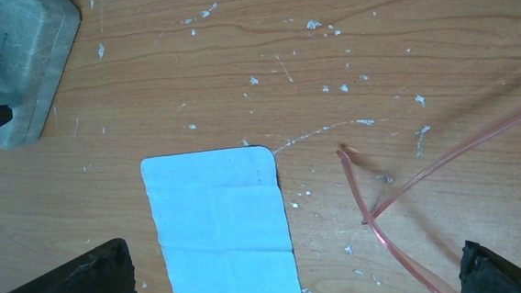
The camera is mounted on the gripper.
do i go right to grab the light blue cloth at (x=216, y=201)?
No
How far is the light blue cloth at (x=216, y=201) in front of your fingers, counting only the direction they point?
15.8 cm from the fingertips.
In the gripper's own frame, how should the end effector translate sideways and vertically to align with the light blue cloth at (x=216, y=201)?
Move the gripper 6.4 cm to the left and 10.6 cm down.
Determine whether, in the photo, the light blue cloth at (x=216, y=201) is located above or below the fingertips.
The light blue cloth at (x=216, y=201) appears above the fingertips in the photo.
